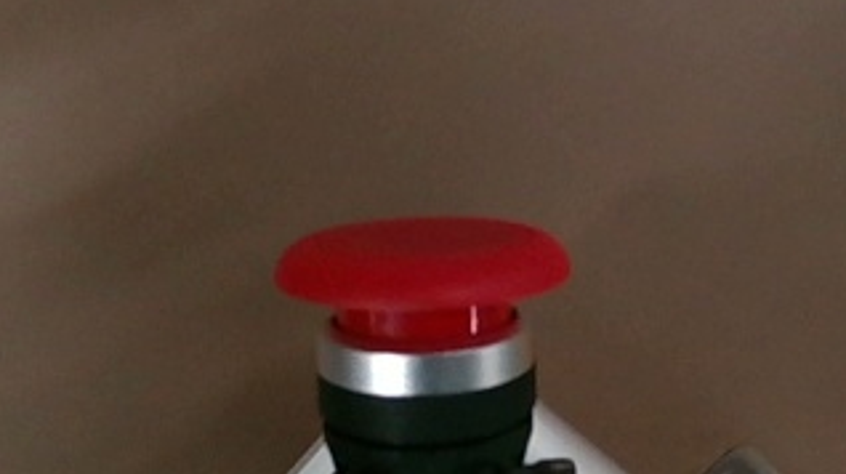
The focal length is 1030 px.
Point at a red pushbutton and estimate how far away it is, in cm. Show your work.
Position in the image: (408, 280)
Edge pixels: (278, 284), (560, 284)
Size in pixels = 560 - 278 = 282 px
True size ~ 3.7 cm
Distance from the camera = focal length * true size / size in pixels = 1030 * 3.7 / 282 = 13.5 cm
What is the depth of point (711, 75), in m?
0.41
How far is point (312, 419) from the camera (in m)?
0.42
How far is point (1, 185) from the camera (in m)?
0.40
